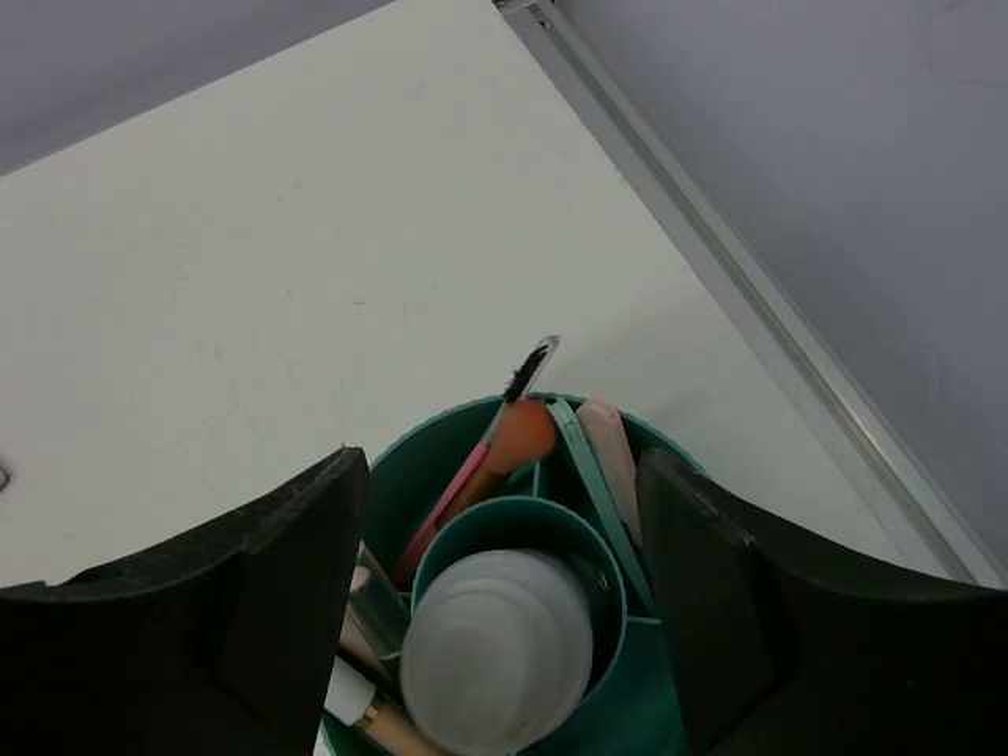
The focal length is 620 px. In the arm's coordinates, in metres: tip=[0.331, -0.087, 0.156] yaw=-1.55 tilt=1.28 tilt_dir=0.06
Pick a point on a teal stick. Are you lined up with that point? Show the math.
Teal stick: pixel (588, 463)
Where the gripper would land, going straight down: (519, 503)
Gap right in the image ≈ 0.021 m
Gap up in the image ≈ 0.020 m
Image right, in the arm's axes = (cos(yaw), sin(yaw)) = (cos(-1.55), sin(-1.55)) = (0.021, -1.000)
Image up, in the arm's axes = (-sin(yaw), cos(yaw)) = (1.000, 0.021)
Move = gap right × image right + gap up × image up = 0.021 × (0.021, -1.000) + 0.020 × (1.000, 0.021) = (0.020, -0.021) m
Target = tip + move = (0.331, -0.087) + (0.020, -0.021) = (0.351, -0.108) m
Length of the move = √(0.020² + (-0.021)²) = 0.029 m
Lined up (within 0.02 m)? 0.029 ≥ 0.02, so no
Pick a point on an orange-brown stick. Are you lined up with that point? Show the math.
Orange-brown stick: pixel (523, 438)
Where the gripper would land, going straight down: (519, 503)
Gap right in the image ≈ 0.000 m
Gap up in the image ≈ 0.026 m
Image right, in the arm's axes = (cos(yaw), sin(yaw)) = (cos(-1.55), sin(-1.55)) = (0.021, -1.000)
Image up, in the arm's axes = (-sin(yaw), cos(yaw)) = (1.000, 0.021)
Move = gap right × image right + gap up × image up = 0.000 × (0.021, -1.000) + 0.026 × (1.000, 0.021) = (0.026, 0.001) m
Target = tip + move = (0.331, -0.087) + (0.026, 0.001) = (0.357, -0.086) m
Length of the move = √(0.026² + 0.001²) = 0.026 m
Lined up (within 0.02 m)? 0.026 ≥ 0.02, so no
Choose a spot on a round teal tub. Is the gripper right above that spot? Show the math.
Round teal tub: pixel (389, 481)
Where the gripper would land, going straight down: (519, 503)
Gap right in the image ≈ -0.052 m
Gap up in the image ≈ 0.017 m
Image right, in the arm's axes = (cos(yaw), sin(yaw)) = (cos(-1.55), sin(-1.55)) = (0.021, -1.000)
Image up, in the arm's axes = (-sin(yaw), cos(yaw)) = (1.000, 0.021)
Move = gap right × image right + gap up × image up = -0.052 × (0.021, -1.000) + 0.017 × (1.000, 0.021) = (0.016, 0.052) m
Target = tip + move = (0.331, -0.087) + (0.016, 0.052) = (0.347, -0.035) m
Length of the move = √(0.016² + 0.052²) = 0.054 m
Lined up (within 0.02 m)? 0.054 ≥ 0.02, so no
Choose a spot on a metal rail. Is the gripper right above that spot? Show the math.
Metal rail: pixel (741, 282)
Where the gripper would land, going straight down: (519, 503)
Gap right in the image ≈ 0.115 m
Gap up in the image ≈ 0.155 m
Image right, in the arm's axes = (cos(yaw), sin(yaw)) = (cos(-1.55), sin(-1.55)) = (0.021, -1.000)
Image up, in the arm's axes = (-sin(yaw), cos(yaw)) = (1.000, 0.021)
Move = gap right × image right + gap up × image up = 0.115 × (0.021, -1.000) + 0.155 × (1.000, 0.021) = (0.157, -0.112) m
Target = tip + move = (0.331, -0.087) + (0.157, -0.112) = (0.488, -0.199) m
Length of the move = √(0.157² + (-0.112)²) = 0.193 m
Lined up (within 0.02 m)? 0.193 ≥ 0.02, so no
